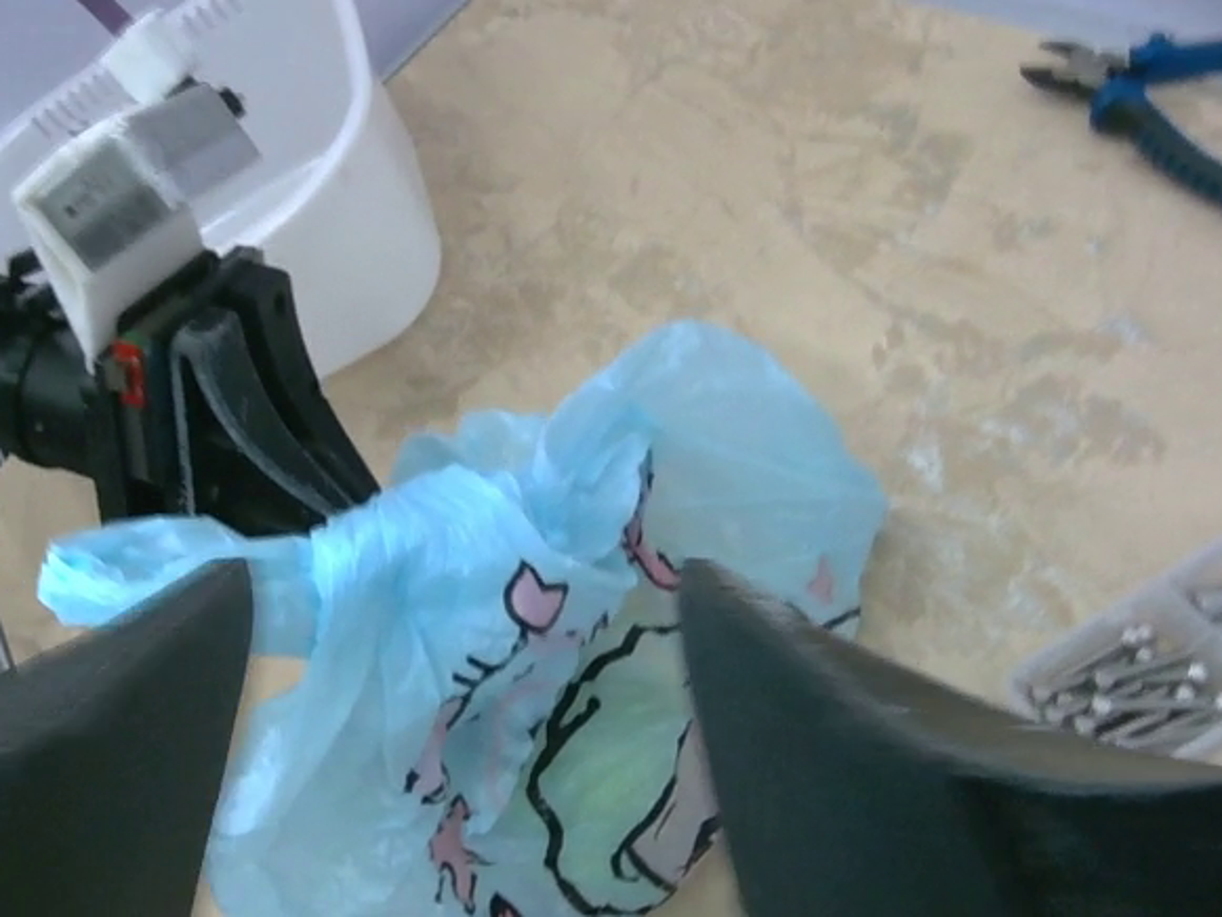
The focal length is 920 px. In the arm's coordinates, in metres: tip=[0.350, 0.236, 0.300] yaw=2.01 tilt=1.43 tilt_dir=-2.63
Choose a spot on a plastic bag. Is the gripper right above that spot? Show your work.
Plastic bag: pixel (465, 779)
Where the gripper would land: (785, 855)
Offset right in the picture ≈ -0.075 m
Offset up in the picture ≈ 0.010 m
Picture right, in the arm's axes = (cos(yaw), sin(yaw)) = (cos(2.01), sin(2.01)) = (-0.425, 0.905)
Picture up, in the arm's axes = (-sin(yaw), cos(yaw)) = (-0.905, -0.425)
Move = offset right × picture right + offset up × picture up = -0.075 × (-0.425, 0.905) + 0.010 × (-0.905, -0.425) = (0.023, -0.072) m
New position = tip + move = (0.350, 0.236) + (0.023, -0.072) = (0.373, 0.164) m
Distance to move = √(0.023² + (-0.072)²) = 0.076 m
Lined up (within 0.02 m)? 0.076 ≥ 0.02, so no
